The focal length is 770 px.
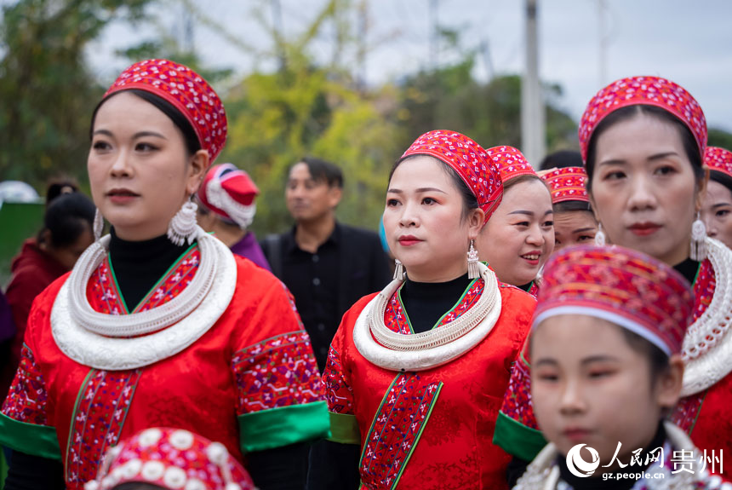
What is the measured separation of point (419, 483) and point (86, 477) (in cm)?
103

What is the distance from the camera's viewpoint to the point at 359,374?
266cm

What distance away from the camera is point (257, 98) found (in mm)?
15688

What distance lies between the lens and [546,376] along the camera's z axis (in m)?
1.75

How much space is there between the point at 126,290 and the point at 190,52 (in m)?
13.4

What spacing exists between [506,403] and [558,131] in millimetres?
18947

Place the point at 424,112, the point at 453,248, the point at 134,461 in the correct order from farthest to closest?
the point at 424,112
the point at 453,248
the point at 134,461

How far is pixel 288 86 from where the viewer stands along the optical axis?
15.9 m

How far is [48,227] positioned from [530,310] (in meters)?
3.42

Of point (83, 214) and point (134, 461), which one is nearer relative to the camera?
point (134, 461)

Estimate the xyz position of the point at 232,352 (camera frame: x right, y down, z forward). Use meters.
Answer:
(-0.39, 0.31, 2.22)

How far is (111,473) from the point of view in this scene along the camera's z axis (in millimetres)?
1771

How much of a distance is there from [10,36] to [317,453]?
30.6 ft

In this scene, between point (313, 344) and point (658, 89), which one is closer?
point (658, 89)

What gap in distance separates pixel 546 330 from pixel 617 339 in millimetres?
157

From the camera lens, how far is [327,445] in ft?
8.99

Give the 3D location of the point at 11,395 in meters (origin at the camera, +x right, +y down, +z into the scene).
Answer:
(-1.13, 0.48, 2.46)

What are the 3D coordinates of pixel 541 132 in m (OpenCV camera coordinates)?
(2.22, -1.42, 9.68)

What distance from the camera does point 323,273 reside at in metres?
5.85

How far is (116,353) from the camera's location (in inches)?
87.4

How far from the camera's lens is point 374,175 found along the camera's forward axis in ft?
56.3

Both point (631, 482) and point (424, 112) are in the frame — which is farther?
point (424, 112)

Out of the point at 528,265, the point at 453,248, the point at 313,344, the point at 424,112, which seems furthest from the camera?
the point at 424,112
